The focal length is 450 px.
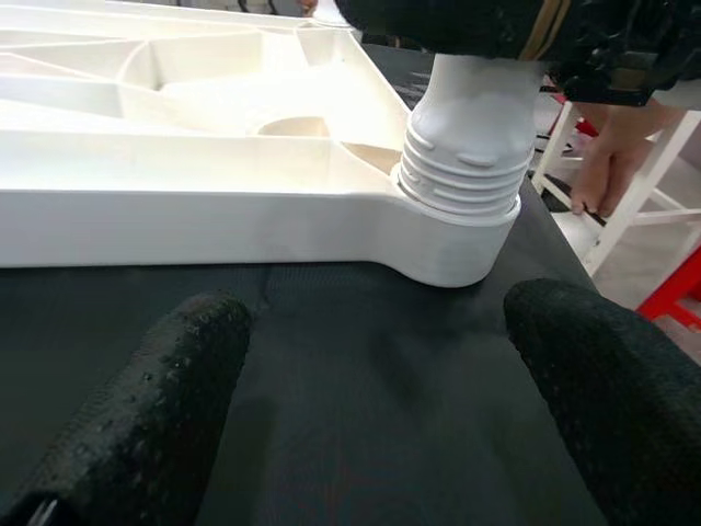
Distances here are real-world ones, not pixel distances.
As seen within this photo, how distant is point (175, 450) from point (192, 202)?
11.9 centimetres

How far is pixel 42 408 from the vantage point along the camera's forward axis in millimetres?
135

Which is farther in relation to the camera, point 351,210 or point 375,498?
point 351,210

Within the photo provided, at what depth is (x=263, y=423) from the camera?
0.466 ft

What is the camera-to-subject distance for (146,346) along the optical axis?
0.232 ft

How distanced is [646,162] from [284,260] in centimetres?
95.0

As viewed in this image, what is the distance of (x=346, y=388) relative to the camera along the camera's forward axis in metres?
0.156

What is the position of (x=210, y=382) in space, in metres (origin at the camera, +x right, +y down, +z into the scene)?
(-0.025, 0.021, 0.076)

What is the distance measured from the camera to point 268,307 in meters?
0.180

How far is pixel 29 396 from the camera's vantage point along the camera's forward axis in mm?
137

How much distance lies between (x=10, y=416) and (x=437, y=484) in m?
0.129

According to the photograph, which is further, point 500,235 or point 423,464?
point 500,235

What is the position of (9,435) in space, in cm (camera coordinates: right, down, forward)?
(-10.0, 5.0, 12.8)

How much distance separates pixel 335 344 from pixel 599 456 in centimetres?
11.1

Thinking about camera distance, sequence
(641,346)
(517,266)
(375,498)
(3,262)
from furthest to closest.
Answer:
(517,266) > (3,262) > (375,498) > (641,346)

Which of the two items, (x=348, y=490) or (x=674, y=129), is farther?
(x=674, y=129)

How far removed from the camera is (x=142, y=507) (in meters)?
0.056

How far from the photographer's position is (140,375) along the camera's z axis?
63mm

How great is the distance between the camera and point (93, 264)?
180 mm

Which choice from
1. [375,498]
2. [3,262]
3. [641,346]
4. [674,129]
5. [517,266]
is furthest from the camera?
[674,129]

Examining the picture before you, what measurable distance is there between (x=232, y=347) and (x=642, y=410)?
0.226ft

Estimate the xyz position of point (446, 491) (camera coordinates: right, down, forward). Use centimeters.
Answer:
(2.7, 6.9, 13.3)

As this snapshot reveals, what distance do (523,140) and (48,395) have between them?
18.1 cm
